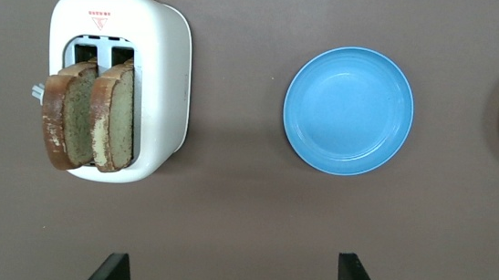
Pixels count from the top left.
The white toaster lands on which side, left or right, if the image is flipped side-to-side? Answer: right
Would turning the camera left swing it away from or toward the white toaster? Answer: toward
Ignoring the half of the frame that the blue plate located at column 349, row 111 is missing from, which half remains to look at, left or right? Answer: right
